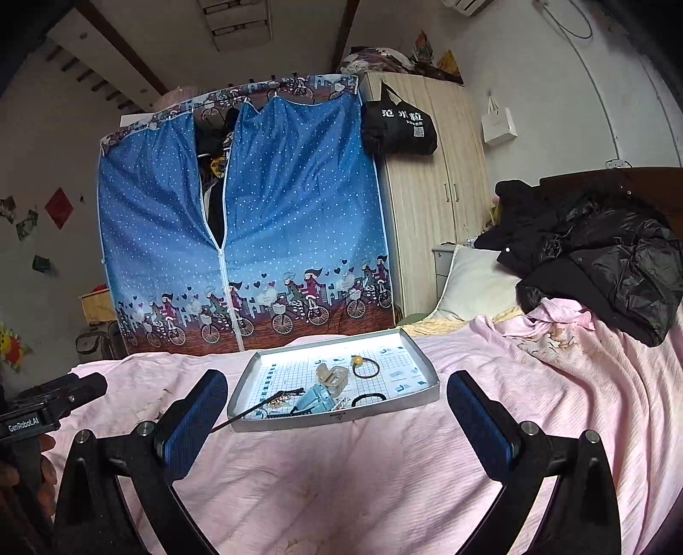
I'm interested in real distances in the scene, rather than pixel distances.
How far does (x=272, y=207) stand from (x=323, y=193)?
0.244 m

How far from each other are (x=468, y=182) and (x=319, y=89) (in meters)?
0.972

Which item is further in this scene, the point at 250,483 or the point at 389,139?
the point at 389,139

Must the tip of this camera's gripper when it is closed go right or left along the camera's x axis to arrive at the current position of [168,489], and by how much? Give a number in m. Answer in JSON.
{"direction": "left", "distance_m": 0.042}

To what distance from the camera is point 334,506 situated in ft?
0.711

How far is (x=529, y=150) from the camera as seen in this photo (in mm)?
944

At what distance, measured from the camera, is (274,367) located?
1.873 feet

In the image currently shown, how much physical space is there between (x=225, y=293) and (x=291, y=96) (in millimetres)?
1060

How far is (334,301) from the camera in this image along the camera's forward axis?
1.226m

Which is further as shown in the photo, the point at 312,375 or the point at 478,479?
the point at 312,375

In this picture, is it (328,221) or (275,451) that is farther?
(328,221)

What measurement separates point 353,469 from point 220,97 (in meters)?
1.568

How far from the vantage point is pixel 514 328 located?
0.541m

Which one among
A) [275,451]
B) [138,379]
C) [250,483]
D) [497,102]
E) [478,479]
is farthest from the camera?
[497,102]

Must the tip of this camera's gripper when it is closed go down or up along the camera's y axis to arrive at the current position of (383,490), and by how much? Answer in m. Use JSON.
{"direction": "down", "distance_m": 0.180}

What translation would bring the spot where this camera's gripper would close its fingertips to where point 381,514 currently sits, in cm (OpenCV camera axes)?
(4.4, 18.8, 6.9)

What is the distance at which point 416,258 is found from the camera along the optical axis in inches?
52.16

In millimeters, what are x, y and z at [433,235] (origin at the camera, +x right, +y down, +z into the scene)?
(511, -325, 1307)

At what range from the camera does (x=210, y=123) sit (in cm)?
103.8

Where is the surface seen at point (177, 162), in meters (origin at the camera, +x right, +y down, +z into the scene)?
(-0.788, -0.661, 0.991)

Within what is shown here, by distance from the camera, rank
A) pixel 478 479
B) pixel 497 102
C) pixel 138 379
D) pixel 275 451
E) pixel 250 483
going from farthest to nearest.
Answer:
pixel 497 102, pixel 138 379, pixel 275 451, pixel 250 483, pixel 478 479

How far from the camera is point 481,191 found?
51.15 inches

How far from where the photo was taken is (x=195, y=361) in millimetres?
643

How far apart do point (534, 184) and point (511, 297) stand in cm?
82.5

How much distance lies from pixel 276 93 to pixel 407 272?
46.93 inches

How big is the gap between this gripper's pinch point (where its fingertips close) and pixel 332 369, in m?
0.367

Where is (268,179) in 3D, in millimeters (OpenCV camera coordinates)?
(-324, -550, 1107)
